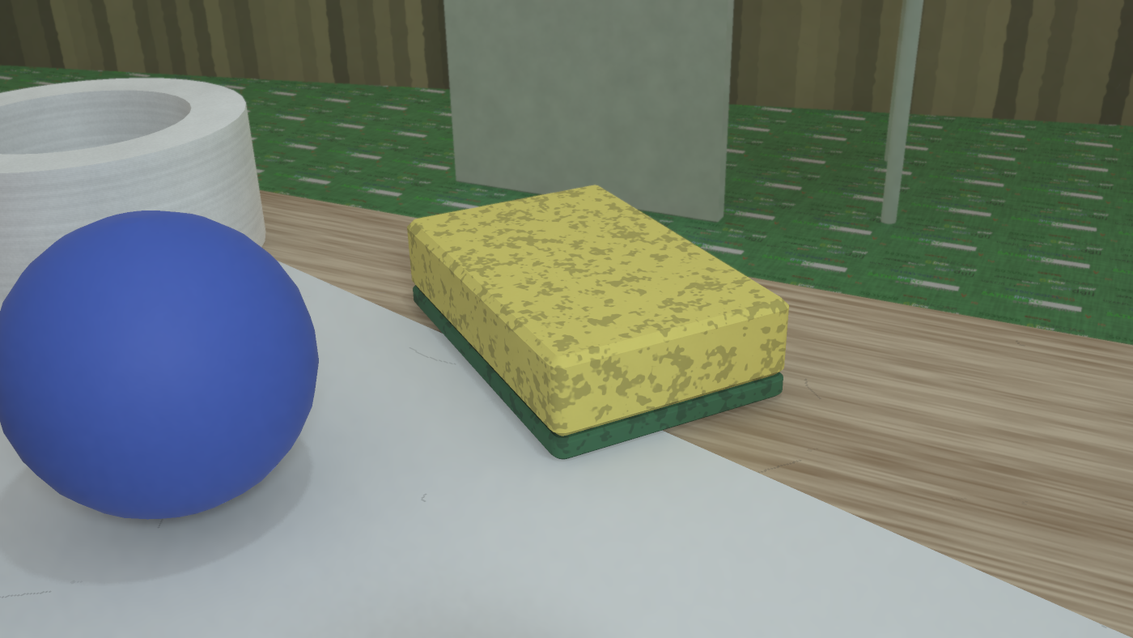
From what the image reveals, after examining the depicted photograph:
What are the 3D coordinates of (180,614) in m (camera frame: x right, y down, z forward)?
(-0.076, 0.058, 0.213)

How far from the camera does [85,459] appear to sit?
207mm

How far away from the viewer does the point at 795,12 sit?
2.676m

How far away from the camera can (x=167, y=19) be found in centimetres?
316.7

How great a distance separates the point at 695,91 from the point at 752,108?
849mm

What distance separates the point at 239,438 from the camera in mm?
215

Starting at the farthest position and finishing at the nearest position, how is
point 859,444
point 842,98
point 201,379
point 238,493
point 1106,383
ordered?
point 842,98, point 1106,383, point 859,444, point 238,493, point 201,379

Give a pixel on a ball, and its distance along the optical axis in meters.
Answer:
(154, 364), 0.204 meters

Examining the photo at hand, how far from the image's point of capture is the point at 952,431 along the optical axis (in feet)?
0.875

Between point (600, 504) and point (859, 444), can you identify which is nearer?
point (600, 504)

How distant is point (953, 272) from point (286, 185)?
136.8 cm

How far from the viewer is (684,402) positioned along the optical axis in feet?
0.883

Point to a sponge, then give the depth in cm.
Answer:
(596, 316), 26.5 cm

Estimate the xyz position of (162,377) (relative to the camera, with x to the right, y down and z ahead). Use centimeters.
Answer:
(-7.7, 1.1, 20.4)

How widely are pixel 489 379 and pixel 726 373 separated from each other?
0.208 ft

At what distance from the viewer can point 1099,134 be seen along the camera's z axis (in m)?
2.520

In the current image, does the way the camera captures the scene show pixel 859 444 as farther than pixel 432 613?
Yes

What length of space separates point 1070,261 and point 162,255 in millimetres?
1918

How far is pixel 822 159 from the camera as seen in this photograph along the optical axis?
7.859 ft
